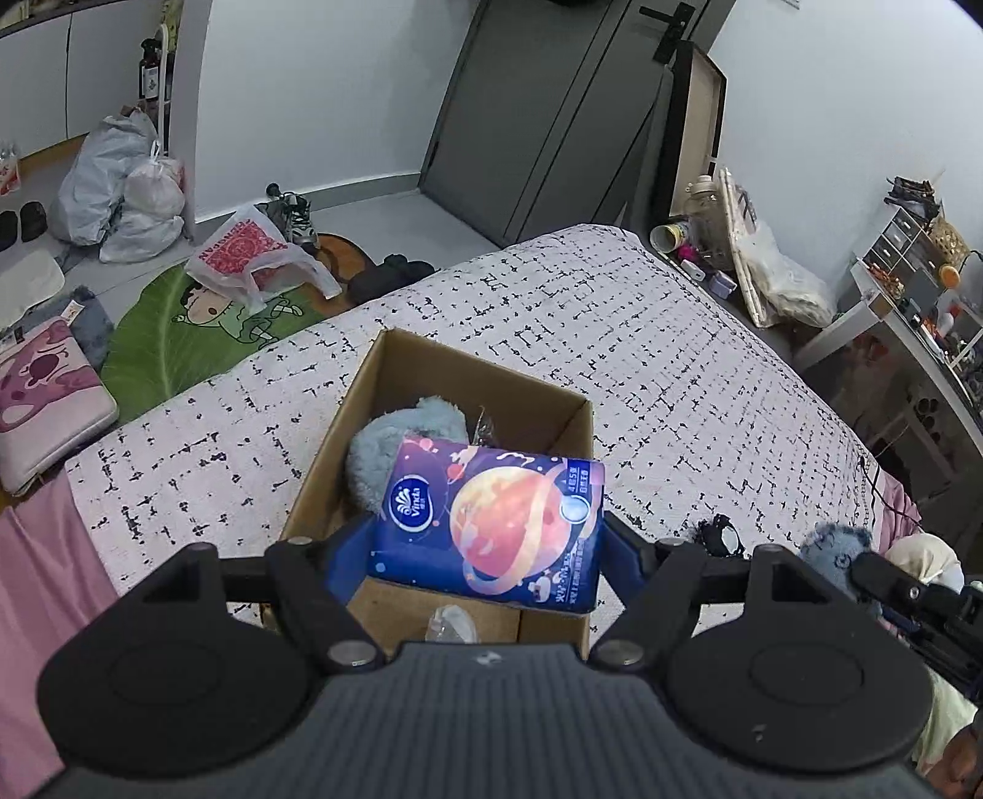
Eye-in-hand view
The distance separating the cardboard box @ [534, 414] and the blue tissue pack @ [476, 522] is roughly 8.3 inches.
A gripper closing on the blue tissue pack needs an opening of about 1.7 inches.
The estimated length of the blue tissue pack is 2.5 inches.
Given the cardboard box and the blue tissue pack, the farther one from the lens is the cardboard box.
